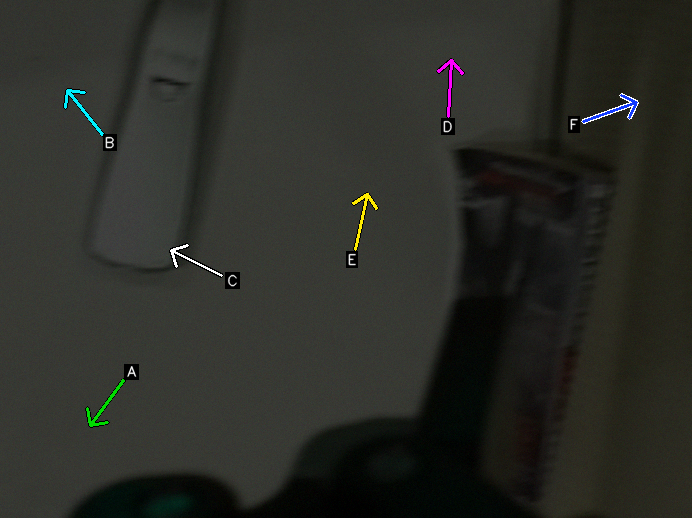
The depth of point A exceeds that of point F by 0.12 m.
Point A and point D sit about 0.28 m from each other.
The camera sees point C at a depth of 0.71 m.
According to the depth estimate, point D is 0.70 m from the camera.
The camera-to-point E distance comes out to 0.71 m.
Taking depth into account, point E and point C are 0.11 m apart.
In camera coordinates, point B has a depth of 0.71 m.
